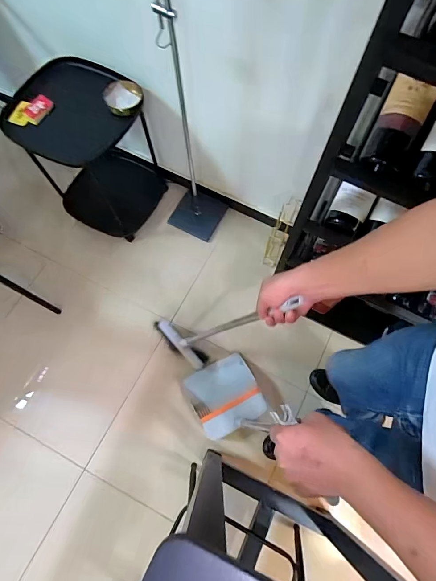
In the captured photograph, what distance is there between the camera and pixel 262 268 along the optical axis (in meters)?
1.471

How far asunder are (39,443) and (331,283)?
4.185 feet

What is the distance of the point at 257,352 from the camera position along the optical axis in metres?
1.333

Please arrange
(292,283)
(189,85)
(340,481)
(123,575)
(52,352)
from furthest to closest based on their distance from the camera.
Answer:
(52,352) > (123,575) > (189,85) > (292,283) > (340,481)

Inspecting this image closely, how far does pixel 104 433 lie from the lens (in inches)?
51.49

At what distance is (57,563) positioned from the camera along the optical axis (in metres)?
1.164

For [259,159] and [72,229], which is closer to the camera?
[259,159]

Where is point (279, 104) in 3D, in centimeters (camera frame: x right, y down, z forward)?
(19.8, -59.4, 106.2)

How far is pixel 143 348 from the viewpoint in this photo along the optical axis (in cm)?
146.3

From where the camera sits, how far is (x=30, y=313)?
1407 mm

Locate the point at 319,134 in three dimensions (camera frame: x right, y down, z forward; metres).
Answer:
(0.352, -0.536, 1.139)

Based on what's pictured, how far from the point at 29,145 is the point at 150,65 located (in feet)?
2.048

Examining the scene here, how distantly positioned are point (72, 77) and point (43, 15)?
0.239 metres

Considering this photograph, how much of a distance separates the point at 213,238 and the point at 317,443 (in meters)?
1.213

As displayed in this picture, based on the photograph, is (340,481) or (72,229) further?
(72,229)

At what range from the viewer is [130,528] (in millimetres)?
1183

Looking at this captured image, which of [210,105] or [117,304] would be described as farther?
[117,304]

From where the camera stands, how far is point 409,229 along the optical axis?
0.376 m

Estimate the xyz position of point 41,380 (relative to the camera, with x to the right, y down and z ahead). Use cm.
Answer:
(-69.7, 35.8, 135.3)

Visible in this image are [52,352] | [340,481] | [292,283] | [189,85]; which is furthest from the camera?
[52,352]

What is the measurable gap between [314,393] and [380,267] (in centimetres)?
97.2

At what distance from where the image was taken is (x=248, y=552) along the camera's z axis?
902 mm

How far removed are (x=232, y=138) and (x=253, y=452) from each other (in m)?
1.145
